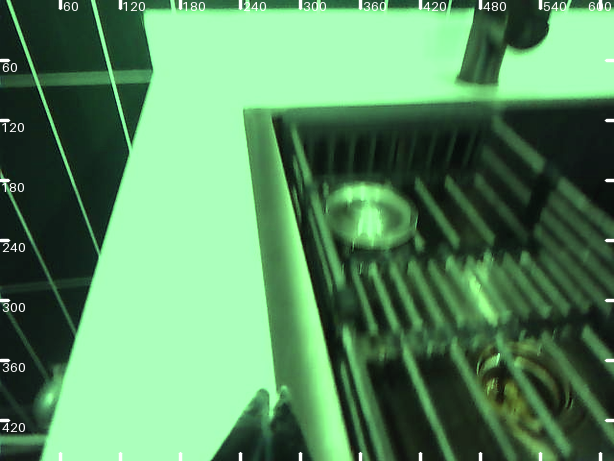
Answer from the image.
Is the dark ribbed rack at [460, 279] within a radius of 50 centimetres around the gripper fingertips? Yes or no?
Yes

